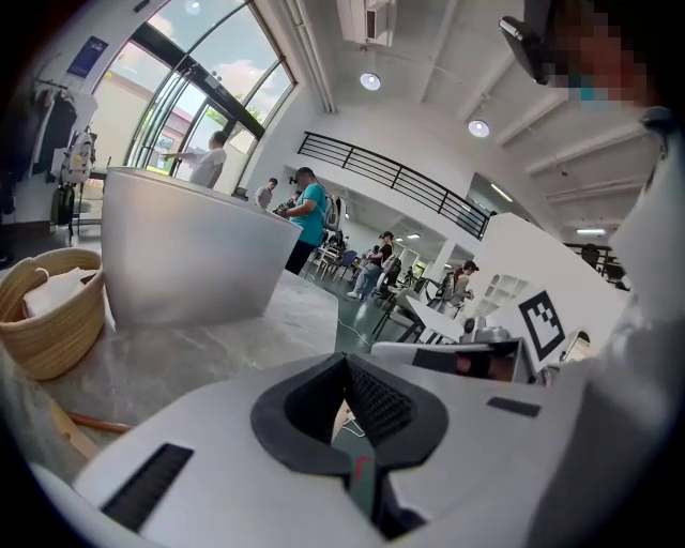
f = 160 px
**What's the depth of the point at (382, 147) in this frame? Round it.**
roughly 3.9 m

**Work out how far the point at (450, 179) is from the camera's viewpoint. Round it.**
roughly 3.9 m

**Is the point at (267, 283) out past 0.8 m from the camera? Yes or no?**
no

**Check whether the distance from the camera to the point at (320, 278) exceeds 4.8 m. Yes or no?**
no

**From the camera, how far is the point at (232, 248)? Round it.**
roughly 0.2 m

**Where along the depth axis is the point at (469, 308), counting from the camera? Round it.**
roughly 3.2 m

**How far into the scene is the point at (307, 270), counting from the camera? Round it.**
roughly 3.7 m

